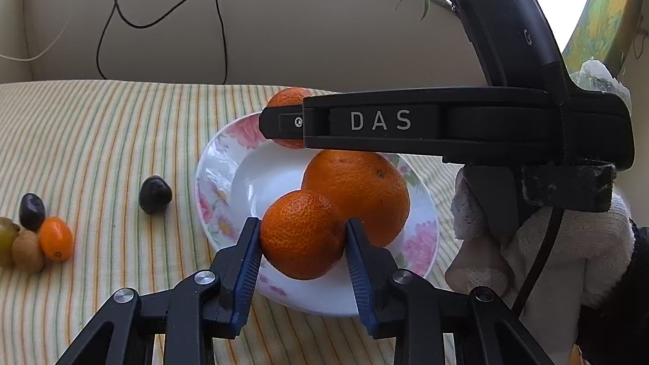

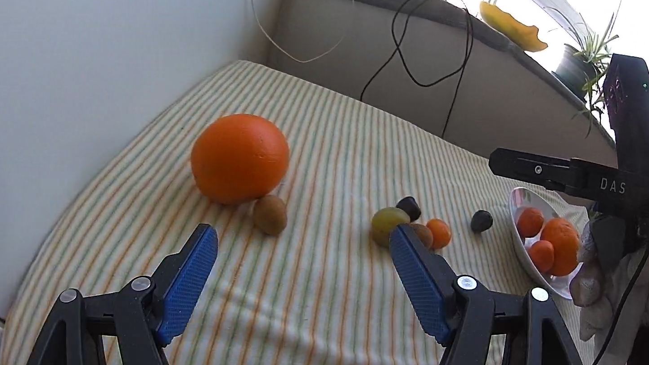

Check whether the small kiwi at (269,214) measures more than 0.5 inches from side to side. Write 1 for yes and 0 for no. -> 1
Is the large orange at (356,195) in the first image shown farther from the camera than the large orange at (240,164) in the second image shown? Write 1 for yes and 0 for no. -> 0
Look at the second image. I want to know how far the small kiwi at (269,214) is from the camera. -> 7.3 inches
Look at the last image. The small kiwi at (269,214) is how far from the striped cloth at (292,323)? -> 3.0 inches
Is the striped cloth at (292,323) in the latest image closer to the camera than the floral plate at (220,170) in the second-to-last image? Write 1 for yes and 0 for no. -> 1
